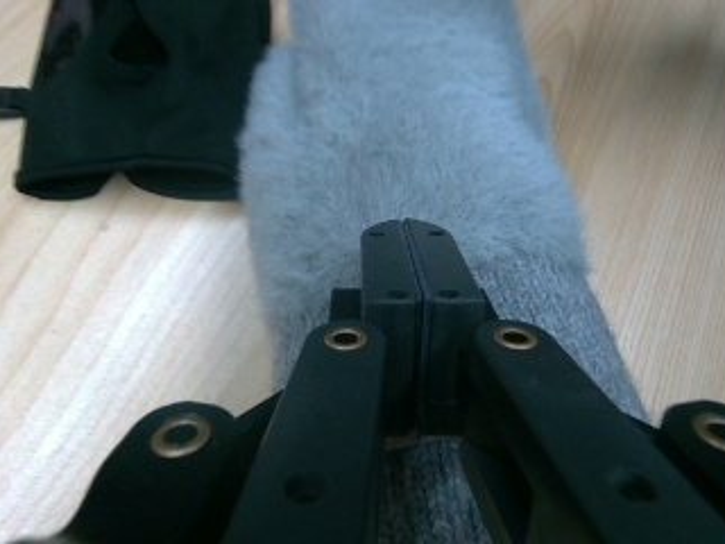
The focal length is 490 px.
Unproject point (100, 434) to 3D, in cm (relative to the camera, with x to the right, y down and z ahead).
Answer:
(-8.0, 5.0, 15.1)

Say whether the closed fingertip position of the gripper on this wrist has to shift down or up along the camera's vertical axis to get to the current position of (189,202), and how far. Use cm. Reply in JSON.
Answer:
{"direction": "up", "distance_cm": 2.8}

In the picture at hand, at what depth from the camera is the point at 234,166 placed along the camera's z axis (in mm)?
178

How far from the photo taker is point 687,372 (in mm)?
176

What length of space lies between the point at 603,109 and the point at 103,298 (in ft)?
0.752

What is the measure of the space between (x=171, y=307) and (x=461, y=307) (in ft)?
0.400

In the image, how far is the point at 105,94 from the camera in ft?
0.604

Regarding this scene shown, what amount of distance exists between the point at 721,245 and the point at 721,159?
4.9 cm

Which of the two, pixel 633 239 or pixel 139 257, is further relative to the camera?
pixel 633 239

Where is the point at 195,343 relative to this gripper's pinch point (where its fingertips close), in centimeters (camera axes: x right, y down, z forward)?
(-6.7, 2.2, 5.4)

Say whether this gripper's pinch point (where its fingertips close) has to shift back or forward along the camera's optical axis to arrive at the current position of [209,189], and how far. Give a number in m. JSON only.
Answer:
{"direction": "forward", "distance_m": 0.073}

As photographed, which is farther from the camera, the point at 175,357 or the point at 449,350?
the point at 175,357

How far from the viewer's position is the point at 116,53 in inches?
7.65

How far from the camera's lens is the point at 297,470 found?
0.168 feet

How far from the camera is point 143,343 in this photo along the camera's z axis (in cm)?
16.4

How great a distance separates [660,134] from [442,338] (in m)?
0.207

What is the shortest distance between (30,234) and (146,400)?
3.03 inches

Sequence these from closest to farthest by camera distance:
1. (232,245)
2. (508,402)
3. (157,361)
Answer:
(508,402), (157,361), (232,245)

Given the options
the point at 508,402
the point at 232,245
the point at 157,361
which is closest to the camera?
the point at 508,402

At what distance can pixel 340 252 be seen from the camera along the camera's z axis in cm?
11.1

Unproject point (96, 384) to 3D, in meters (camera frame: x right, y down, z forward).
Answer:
(-0.085, 0.036, 0.157)

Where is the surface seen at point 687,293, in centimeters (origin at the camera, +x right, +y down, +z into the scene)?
(12.8, 0.9, 19.1)

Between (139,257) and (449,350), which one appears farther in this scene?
(139,257)

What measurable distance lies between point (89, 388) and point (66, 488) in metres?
0.029

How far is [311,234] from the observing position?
0.369 ft

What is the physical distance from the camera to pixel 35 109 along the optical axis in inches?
7.35

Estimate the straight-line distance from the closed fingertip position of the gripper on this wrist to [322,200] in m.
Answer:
0.029
